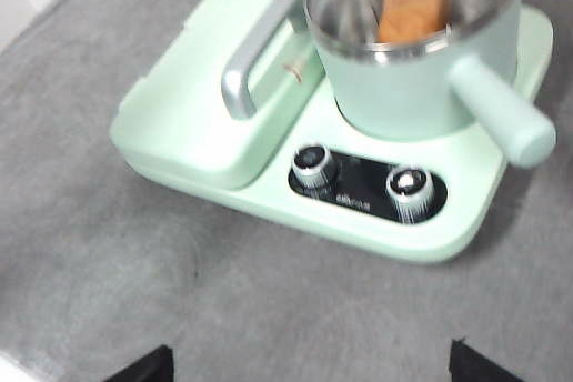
Tell me how far the end effector's fingertips are from the steamer at x=413, y=92. [cm] Roughly is fine.
The distance separating the steamer at x=413, y=92 from the fingertips is 28 centimetres.

